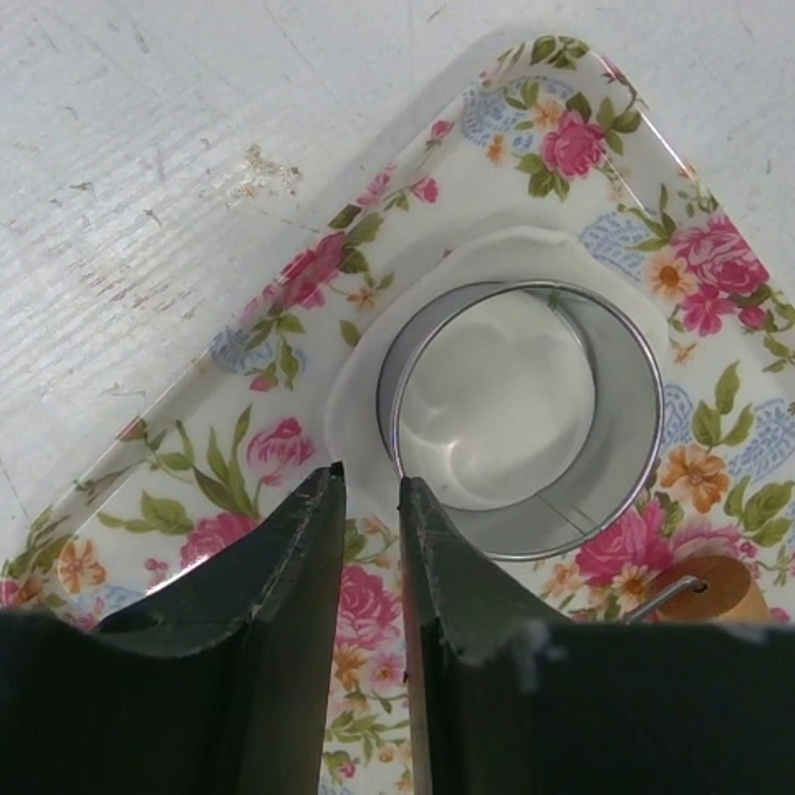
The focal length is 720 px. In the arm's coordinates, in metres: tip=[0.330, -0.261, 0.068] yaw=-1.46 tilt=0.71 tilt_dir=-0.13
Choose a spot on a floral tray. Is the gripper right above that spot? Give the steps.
Floral tray: pixel (785, 489)
Spot straight below the gripper: (337, 429)
Offset right in the picture ~ 0.149 m
Offset up in the picture ~ -0.026 m
Picture right, in the arm's axes = (cos(yaw), sin(yaw)) = (cos(-1.46), sin(-1.46)) = (0.111, -0.994)
Picture up, in the arm's axes = (-sin(yaw), cos(yaw)) = (0.994, 0.111)
Move = offset right * picture right + offset up * picture up = 0.149 * (0.111, -0.994) + (-0.026) * (0.994, 0.111) = (-0.009, -0.151) m
New position = tip + move = (0.330, -0.261) + (-0.009, -0.151) = (0.321, -0.412) m
Length of the move = sqrt((-0.009)**2 + (-0.151)**2) = 0.151 m
Lined up (within 0.02 m)? 0.151 >= 0.02, so no
